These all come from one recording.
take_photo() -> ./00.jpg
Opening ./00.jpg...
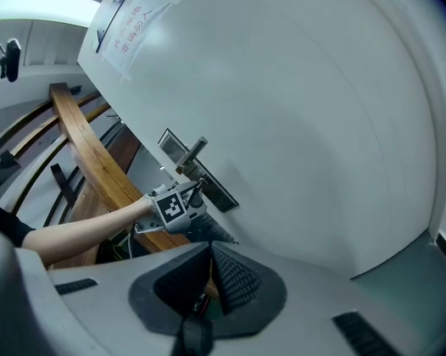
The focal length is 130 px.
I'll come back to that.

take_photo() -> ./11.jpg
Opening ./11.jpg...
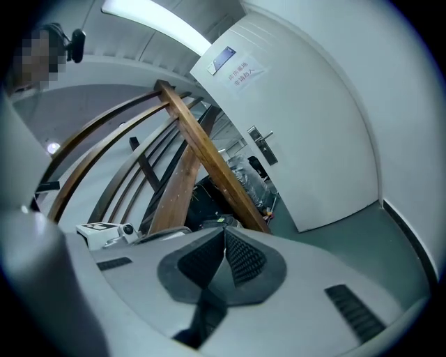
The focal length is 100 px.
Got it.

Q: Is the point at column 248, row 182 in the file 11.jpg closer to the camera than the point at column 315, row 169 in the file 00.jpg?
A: Nope.
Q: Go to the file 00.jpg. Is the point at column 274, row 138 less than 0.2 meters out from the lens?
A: Nope.
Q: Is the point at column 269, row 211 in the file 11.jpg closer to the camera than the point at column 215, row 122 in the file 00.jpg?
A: Nope.
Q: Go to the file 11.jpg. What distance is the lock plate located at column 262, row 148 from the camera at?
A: Approximately 0.793 meters.
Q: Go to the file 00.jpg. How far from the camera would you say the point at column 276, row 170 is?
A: Approximately 0.338 meters.
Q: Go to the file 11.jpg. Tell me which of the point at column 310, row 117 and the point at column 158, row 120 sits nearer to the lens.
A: The point at column 310, row 117.
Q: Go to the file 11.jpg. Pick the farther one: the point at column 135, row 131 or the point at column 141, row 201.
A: The point at column 135, row 131.
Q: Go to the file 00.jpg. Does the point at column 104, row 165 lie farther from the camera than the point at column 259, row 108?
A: Yep.
